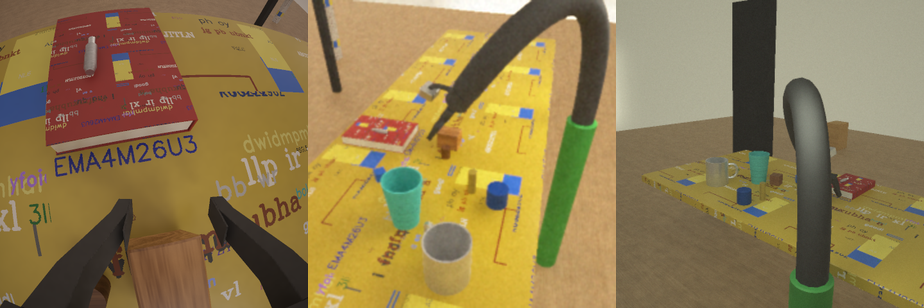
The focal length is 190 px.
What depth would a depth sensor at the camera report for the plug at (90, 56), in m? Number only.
0.142
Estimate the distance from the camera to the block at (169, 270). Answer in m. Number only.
0.088
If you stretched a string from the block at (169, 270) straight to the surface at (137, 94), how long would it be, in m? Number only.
0.130
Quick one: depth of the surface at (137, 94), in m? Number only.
0.148
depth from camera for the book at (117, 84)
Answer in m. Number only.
0.149
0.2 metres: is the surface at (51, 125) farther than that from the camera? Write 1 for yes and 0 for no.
0
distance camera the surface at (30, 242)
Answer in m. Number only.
0.122
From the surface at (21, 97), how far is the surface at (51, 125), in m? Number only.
0.080
